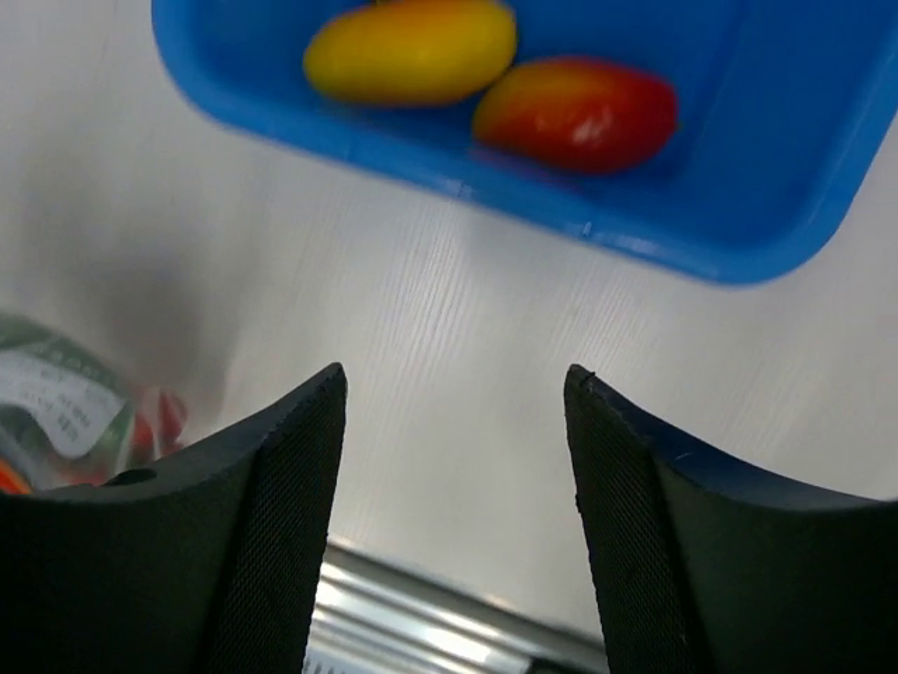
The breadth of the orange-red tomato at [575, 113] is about 0.061 m.
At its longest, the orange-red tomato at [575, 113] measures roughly 0.107 m.
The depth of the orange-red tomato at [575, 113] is 0.295 m.
